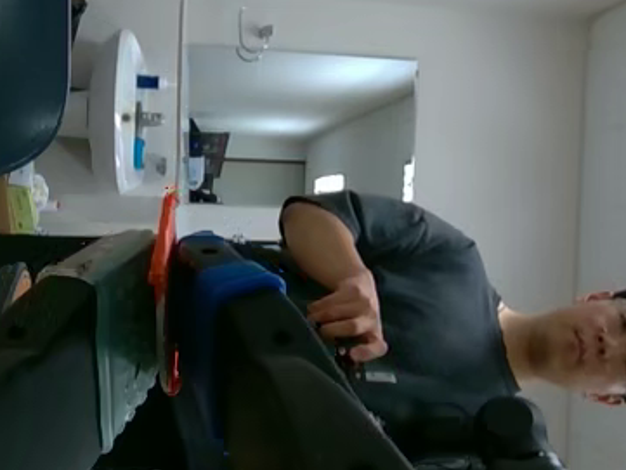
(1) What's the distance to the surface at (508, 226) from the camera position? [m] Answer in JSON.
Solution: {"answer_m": 2.901}
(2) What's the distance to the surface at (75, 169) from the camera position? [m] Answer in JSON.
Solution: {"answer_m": 2.503}
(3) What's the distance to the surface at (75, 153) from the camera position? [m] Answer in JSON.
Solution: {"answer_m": 2.503}
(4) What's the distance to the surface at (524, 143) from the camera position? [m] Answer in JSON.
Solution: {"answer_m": 2.900}
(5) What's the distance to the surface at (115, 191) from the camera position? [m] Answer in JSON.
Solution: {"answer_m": 2.481}
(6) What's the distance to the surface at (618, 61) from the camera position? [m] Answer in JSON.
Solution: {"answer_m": 2.758}
